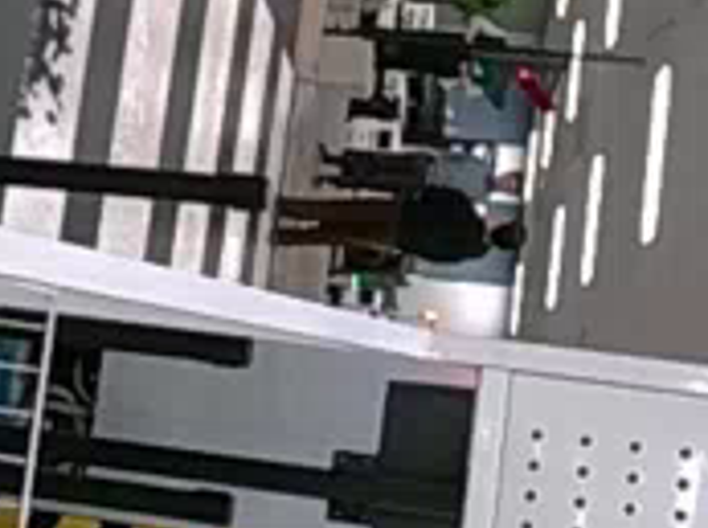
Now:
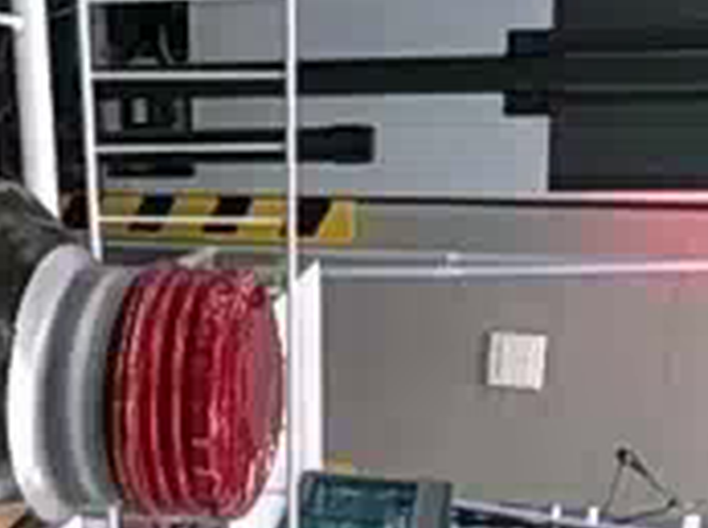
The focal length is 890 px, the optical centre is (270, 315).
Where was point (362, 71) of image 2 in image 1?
[220, 462]
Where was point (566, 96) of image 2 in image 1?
[378, 511]
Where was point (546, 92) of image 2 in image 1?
[361, 505]
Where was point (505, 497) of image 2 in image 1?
out of view
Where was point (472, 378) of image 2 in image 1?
out of view
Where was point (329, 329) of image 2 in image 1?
out of view
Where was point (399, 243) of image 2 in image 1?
out of view
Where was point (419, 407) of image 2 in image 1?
out of view
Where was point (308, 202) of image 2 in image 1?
out of view
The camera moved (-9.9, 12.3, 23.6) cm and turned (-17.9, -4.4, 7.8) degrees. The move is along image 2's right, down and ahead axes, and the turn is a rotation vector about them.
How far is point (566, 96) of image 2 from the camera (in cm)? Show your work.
Same point in image 1: (378, 511)
Lens distortion: small
Without the rotation = (378, 511) rotated by (17.9, 4.4, -7.8) degrees = (453, 210)
Parallax in y = 210 - 96 = 114 px
Pixels from centre = 210 - 315 = -105 px
Depth = (focal length · move down - pixels from centre · move ahead) / parallax = (890 · 12.3 - (-105) · 23.6) / 114 = (10947 - (-2478)) / 114 = 13425 / 114 = 117.8 cm
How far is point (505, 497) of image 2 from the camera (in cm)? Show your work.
Same point in image 1: out of view, so can't triangulate
Depth ≈ 204.6 cm
